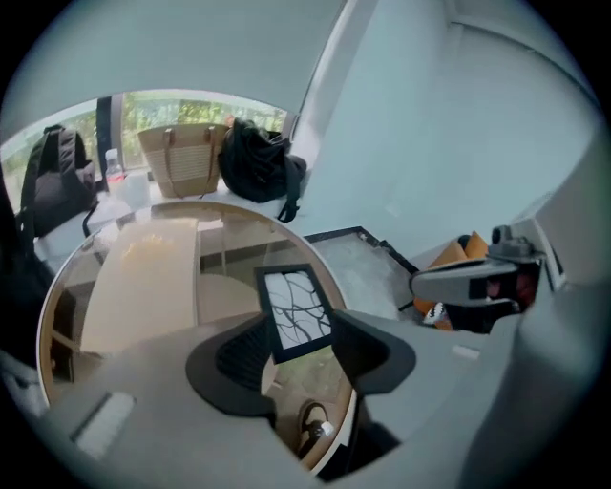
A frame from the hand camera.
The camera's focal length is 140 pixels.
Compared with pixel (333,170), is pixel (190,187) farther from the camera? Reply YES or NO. NO
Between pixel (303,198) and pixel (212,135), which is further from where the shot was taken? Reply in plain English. As for pixel (212,135) and pixel (303,198), the farther away is pixel (303,198).
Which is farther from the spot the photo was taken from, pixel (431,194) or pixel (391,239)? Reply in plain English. Between pixel (431,194) and pixel (391,239), the object deeper in the scene is pixel (391,239).
